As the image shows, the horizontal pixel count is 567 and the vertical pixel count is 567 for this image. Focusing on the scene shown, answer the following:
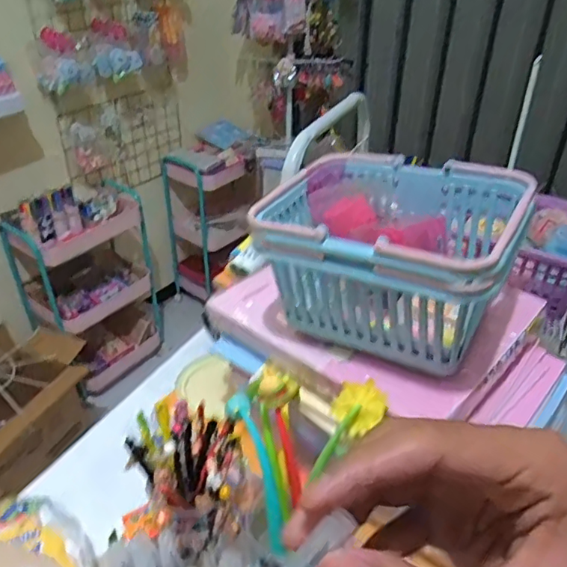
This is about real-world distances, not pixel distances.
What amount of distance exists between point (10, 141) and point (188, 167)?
58.8 centimetres

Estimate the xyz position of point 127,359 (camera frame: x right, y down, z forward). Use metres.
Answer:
(-0.576, 0.281, 1.992)

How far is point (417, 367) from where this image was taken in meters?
0.351

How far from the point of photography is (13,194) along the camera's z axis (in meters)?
1.752

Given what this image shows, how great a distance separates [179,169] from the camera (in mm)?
1996

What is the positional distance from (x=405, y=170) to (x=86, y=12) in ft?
5.120

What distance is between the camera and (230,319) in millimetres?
427

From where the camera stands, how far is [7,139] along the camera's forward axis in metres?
1.684

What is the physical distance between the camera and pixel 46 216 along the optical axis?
1615mm

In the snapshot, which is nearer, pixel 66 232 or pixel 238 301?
pixel 238 301

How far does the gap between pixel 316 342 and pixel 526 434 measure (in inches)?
8.12

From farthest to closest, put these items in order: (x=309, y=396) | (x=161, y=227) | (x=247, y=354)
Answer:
(x=161, y=227) → (x=247, y=354) → (x=309, y=396)

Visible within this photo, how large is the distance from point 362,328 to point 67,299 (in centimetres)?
163.1

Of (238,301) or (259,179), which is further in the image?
(259,179)

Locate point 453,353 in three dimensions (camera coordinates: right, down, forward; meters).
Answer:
(0.104, 0.043, 0.329)

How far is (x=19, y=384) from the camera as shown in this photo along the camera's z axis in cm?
159.3

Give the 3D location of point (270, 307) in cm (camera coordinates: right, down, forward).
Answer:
(-1.0, 1.9, 41.8)

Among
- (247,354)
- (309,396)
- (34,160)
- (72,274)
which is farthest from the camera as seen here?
(72,274)

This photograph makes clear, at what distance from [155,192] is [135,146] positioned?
0.211m

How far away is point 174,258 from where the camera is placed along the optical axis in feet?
7.590

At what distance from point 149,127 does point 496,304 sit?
1804mm

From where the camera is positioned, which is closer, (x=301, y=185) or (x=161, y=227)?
(x=301, y=185)

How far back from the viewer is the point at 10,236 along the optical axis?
1648mm
